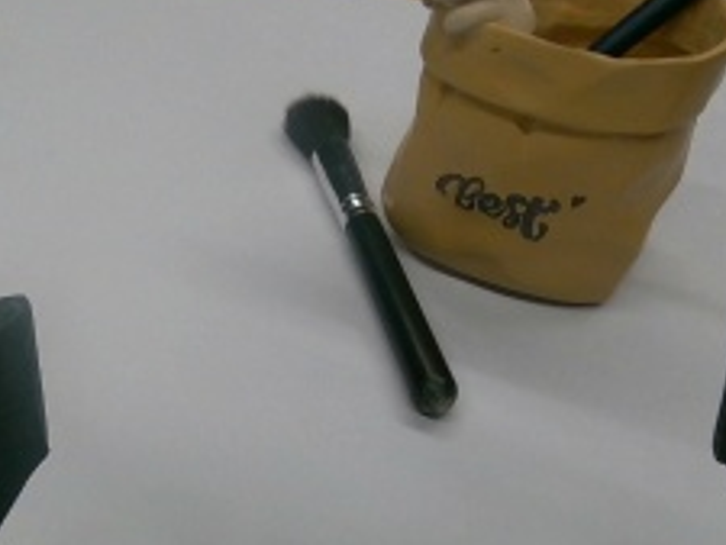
**Give the 3D distance separating the spot at x=72, y=98 and the spot at x=156, y=253.
(A) 4.6 cm
(B) 7.5 cm
(C) 12.1 cm**
C

**Estimate the depth separation of the spot at x=156, y=253 relative to the spot at x=595, y=430.
(A) 2.1 cm
(B) 4.5 cm**
B

**i need the depth for the spot at x=191, y=91
(A) 55.6 cm
(B) 177.4 cm
(C) 31.1 cm
(D) 99.3 cm**
C

**Please compute the straight-line distance between the spot at x=350, y=282 and the spot at x=191, y=91.
(A) 39.4 cm
(B) 8.9 cm
(C) 24.0 cm
(D) 14.6 cm**
D

**what is the distance from camera to the spot at x=350, y=282 minus the distance to the spot at x=501, y=391
(A) 3.1 cm
(B) 1.7 cm**
A

**At what distance from the camera does the spot at x=498, y=30 appear?
(A) 17.0 cm
(B) 9.2 cm**
A

**What's the depth of the spot at x=72, y=98 in this frame?
(A) 19.5 cm
(B) 30.1 cm
(C) 71.8 cm
(D) 46.5 cm**
B

**Give the 3D distance separating the spot at x=498, y=30 and the spot at x=501, y=391.
(A) 15.7 cm
(B) 9.0 cm**
B

